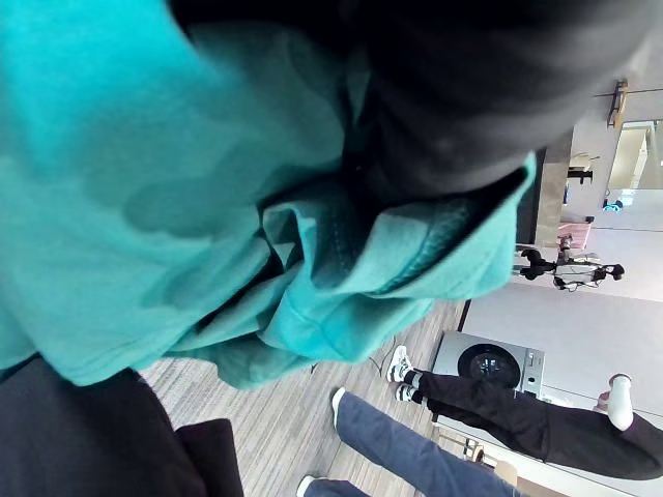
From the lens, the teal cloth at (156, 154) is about seven centimetres away.
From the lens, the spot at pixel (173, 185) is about eight centimetres away.
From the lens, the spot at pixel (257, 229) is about nine centimetres away.
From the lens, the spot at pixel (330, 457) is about one hundred thirty centimetres away.
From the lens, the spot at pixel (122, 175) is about seven centimetres away.
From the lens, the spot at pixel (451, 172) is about six centimetres away.
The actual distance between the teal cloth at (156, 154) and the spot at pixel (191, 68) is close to two centimetres.
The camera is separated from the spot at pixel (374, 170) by eight centimetres.
